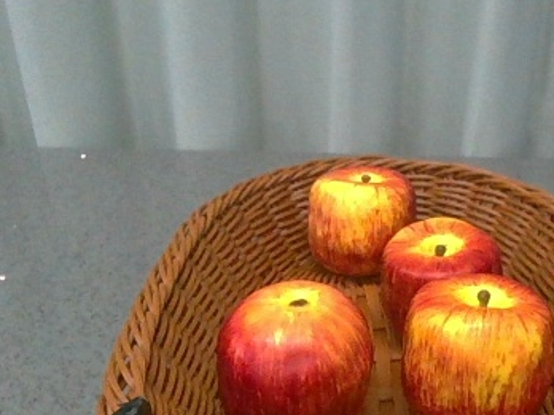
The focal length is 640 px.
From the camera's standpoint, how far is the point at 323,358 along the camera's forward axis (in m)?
0.251

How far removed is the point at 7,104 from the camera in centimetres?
75.5

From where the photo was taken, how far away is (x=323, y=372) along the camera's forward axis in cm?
25.1

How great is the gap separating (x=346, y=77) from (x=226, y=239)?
0.324 m

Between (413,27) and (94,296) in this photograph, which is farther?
(413,27)

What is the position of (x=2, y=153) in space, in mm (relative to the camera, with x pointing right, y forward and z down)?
(-289, 722, -55)

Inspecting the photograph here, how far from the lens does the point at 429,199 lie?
445mm

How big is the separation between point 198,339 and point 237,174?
0.338 meters

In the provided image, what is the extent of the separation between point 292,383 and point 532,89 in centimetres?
52.6

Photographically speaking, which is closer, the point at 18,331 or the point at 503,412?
the point at 503,412

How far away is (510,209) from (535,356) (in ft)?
0.581

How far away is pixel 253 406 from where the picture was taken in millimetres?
256

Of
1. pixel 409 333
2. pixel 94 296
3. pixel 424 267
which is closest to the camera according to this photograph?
pixel 409 333

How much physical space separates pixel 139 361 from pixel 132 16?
512 mm

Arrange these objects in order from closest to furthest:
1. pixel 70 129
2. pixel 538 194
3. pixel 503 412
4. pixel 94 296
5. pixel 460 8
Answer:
1. pixel 503 412
2. pixel 538 194
3. pixel 94 296
4. pixel 460 8
5. pixel 70 129

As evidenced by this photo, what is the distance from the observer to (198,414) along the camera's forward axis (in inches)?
10.95

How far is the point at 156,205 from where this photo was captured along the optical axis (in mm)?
572

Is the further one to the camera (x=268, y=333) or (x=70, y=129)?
(x=70, y=129)

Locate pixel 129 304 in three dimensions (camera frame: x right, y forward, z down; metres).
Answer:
(-0.095, 0.422, 0.064)

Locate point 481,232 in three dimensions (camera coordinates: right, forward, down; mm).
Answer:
(112, 340, 14)

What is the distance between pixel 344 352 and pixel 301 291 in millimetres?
33

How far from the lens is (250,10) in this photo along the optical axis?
26.53 inches

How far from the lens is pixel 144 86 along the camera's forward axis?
723 millimetres
